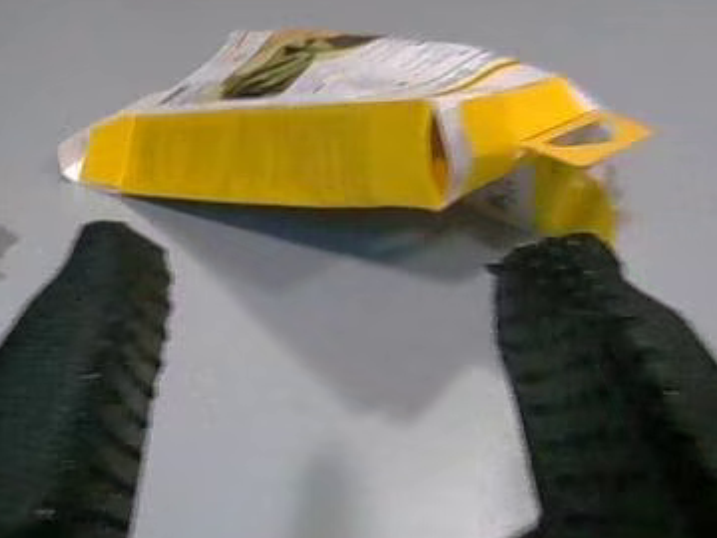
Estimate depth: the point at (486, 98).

24.0 centimeters

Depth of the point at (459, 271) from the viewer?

28.3 centimeters

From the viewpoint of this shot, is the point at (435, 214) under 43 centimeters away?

Yes

